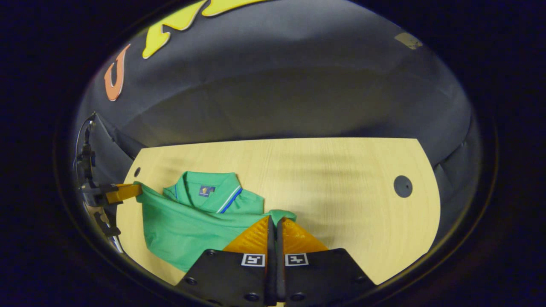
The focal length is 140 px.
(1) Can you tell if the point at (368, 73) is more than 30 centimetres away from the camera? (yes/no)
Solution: No
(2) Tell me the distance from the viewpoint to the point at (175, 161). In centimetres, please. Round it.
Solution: Approximately 35 centimetres
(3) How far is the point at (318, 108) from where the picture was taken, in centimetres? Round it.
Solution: Approximately 25 centimetres
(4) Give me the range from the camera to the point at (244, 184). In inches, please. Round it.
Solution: Approximately 11 inches
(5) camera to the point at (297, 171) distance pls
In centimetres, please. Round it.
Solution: Approximately 27 centimetres
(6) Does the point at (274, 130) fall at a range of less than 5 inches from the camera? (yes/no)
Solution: No
